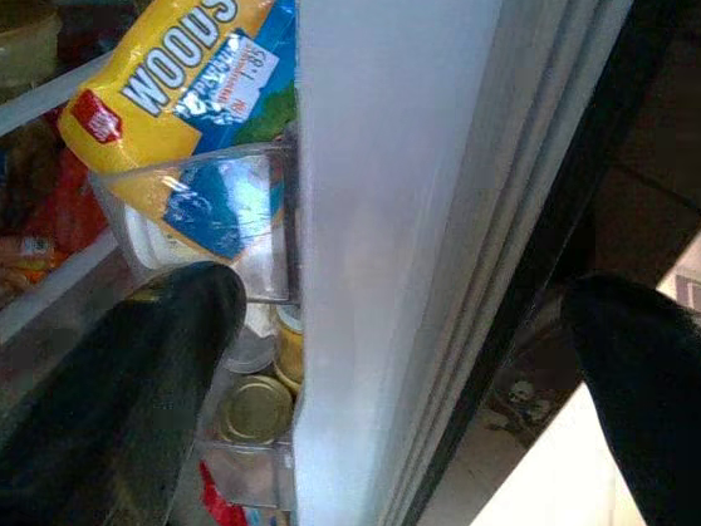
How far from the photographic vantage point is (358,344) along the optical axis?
0.133 metres

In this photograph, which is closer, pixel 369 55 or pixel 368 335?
pixel 369 55

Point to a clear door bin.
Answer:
(210, 230)

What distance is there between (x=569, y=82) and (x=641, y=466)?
0.060 meters

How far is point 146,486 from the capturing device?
0.067 m

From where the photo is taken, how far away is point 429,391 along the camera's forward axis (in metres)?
0.145

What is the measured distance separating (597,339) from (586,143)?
0.110 ft

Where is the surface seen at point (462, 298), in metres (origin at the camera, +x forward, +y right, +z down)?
(0.114, 0.025, 0.008)

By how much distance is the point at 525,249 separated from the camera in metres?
0.101

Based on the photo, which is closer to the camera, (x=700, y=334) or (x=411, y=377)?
(x=700, y=334)

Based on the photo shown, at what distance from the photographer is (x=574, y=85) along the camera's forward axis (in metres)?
0.077

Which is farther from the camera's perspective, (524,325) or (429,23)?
(524,325)

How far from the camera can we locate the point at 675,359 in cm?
7.3

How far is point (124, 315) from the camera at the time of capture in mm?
73

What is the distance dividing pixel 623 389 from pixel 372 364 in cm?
6.8

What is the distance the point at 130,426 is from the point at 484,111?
70 mm

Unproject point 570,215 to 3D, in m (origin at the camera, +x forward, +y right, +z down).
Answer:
(0.094, 0.041, -0.009)

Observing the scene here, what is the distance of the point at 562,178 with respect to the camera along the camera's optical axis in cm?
8.9
